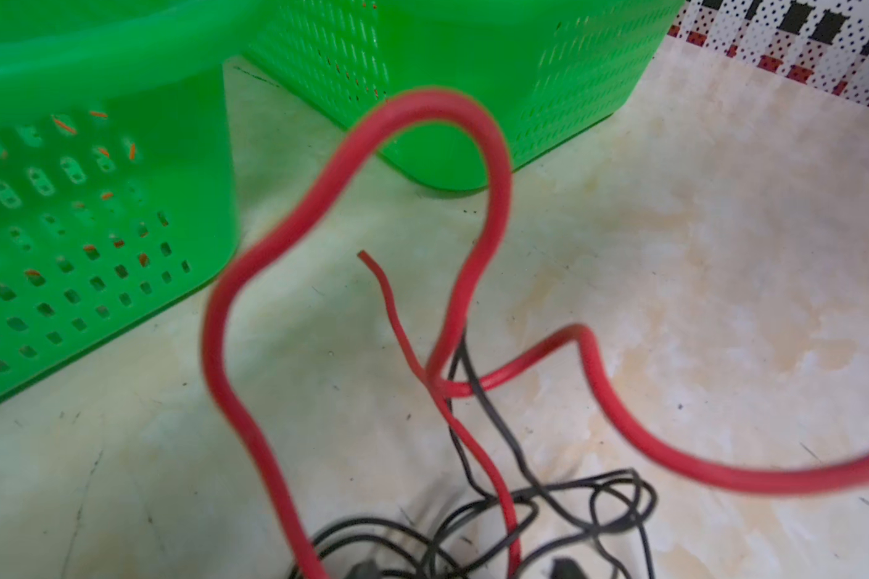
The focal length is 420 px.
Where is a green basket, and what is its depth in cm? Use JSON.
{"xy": [547, 52], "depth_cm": 17.1}
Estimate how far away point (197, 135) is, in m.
0.125
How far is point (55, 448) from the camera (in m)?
0.134
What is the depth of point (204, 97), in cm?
12.0
